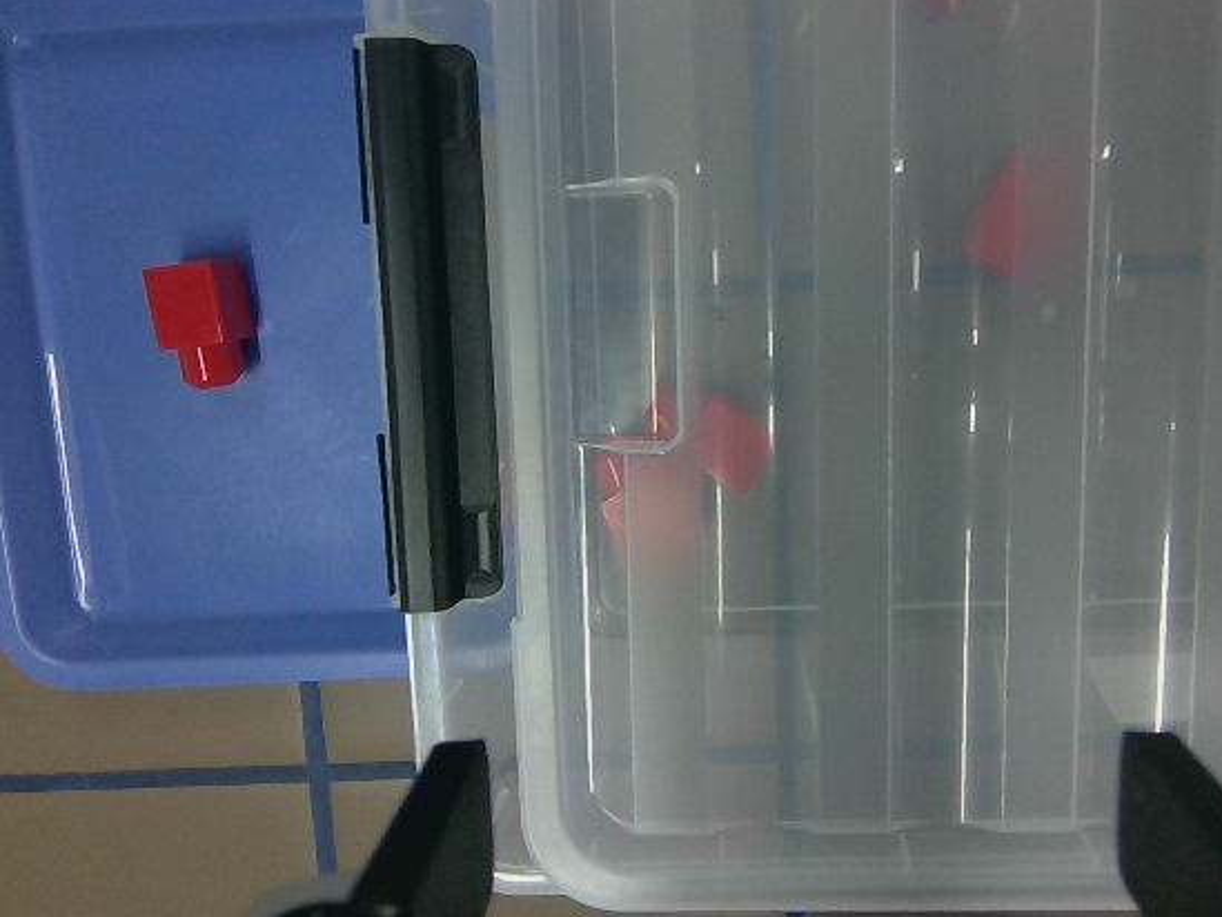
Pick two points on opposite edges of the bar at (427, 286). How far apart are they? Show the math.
Real span ≈ 17.1 cm
Endpoints: (414, 38), (445, 609)
Apparent span = √((445 − 414)² + (609 − 38)²) = 572 px
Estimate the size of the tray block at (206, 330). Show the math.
Real span ≈ 5.8 cm
Endpoints: (192, 261), (218, 388)
Apparent span = √((218 − 192)² + (388 − 261)²) = 130 px
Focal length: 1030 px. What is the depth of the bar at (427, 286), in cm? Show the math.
Depth = focal length × real span ÷ apparent span = 1030 × 17.1 ÷ 572 = 30.8 cm
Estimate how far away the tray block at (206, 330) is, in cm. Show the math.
Depth = focal length × real span ÷ apparent span = 1030 × 5.8 ÷ 130 = 46.0 cm
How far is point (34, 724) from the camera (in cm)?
51.5
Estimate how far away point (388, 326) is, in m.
0.310
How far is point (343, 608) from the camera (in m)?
0.505
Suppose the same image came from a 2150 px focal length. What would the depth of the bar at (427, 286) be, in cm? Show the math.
Depth = focal length × real span ÷ apparent span = 2150 × 17.1 ÷ 572 = 64.3 cm
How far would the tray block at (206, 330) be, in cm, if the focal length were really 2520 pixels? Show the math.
Depth = focal length × real span ÷ apparent span = 2520 × 5.8 ÷ 130 = 112.4 cm
